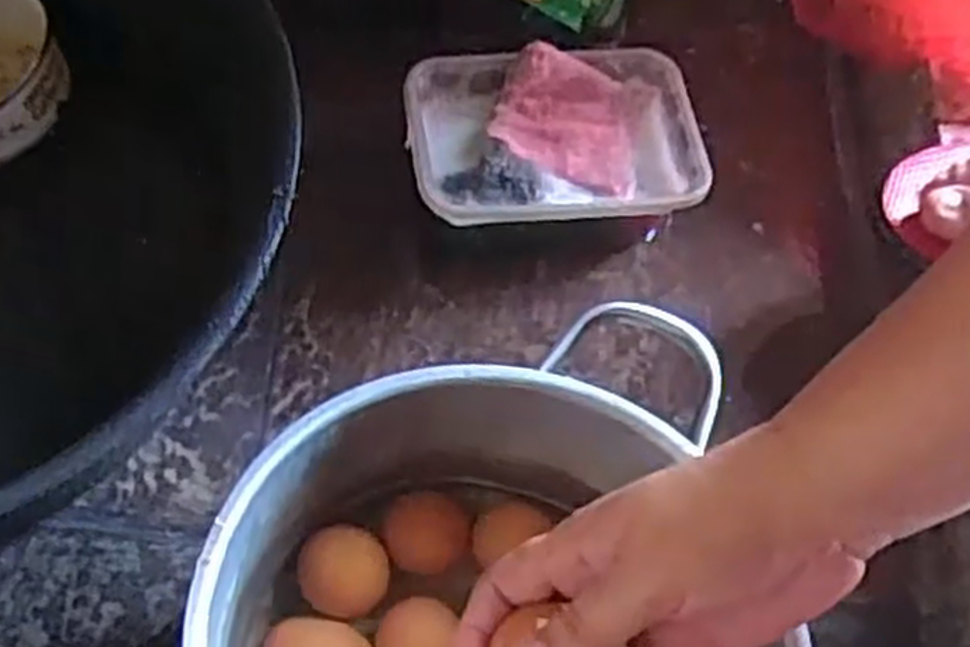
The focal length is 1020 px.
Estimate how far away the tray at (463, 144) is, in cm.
61.2
